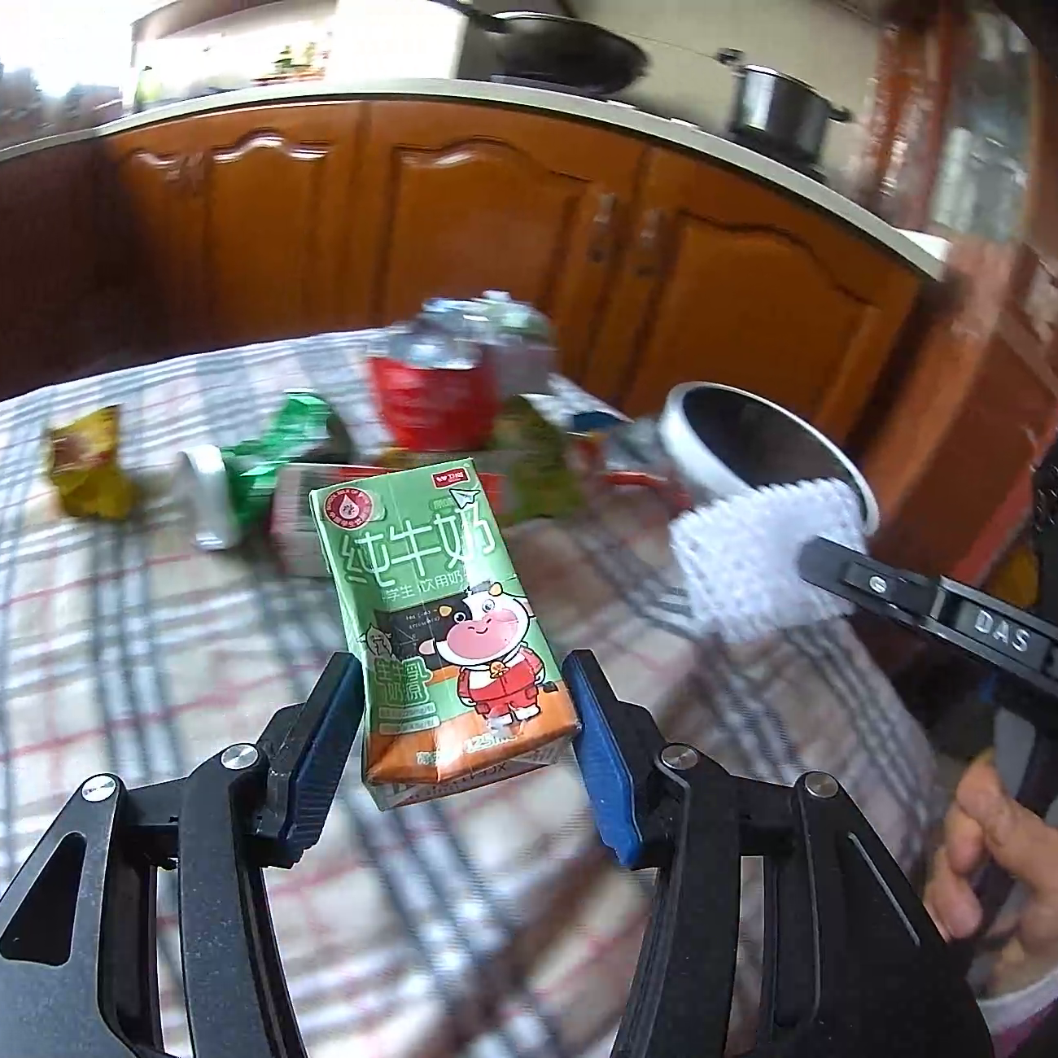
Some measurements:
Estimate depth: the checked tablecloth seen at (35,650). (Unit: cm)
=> 15.2 centimetres
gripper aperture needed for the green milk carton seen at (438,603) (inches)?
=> 1.6 inches
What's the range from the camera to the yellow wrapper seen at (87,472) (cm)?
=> 19.1 centimetres
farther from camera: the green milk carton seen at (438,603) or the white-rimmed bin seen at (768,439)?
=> The white-rimmed bin
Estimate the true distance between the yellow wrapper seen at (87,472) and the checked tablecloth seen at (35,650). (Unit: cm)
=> 8.8 centimetres
